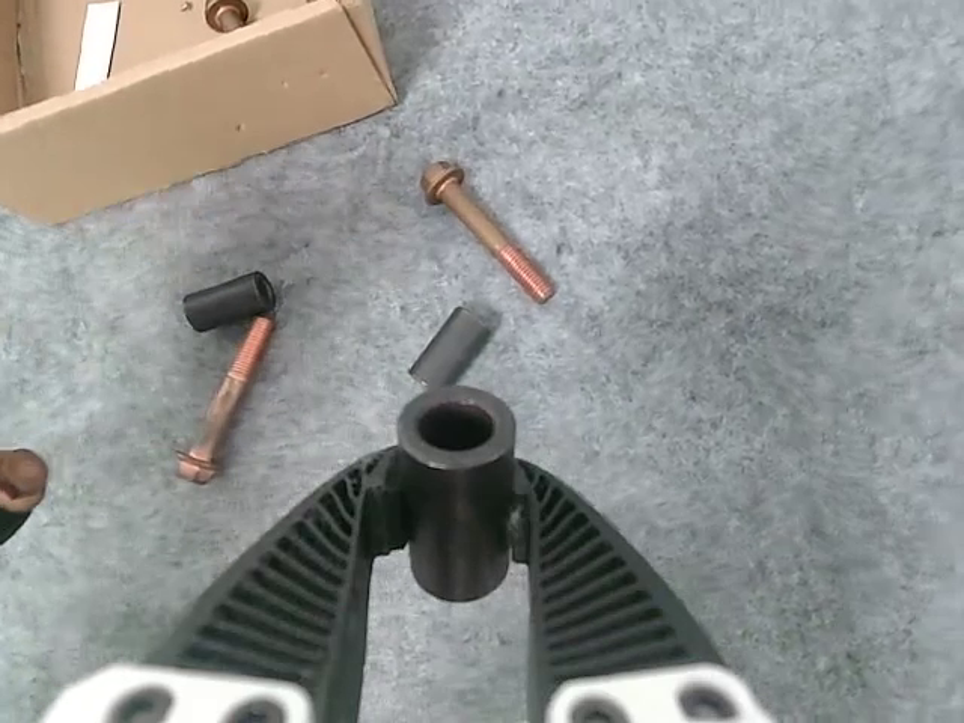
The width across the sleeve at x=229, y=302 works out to 0.7 inches.
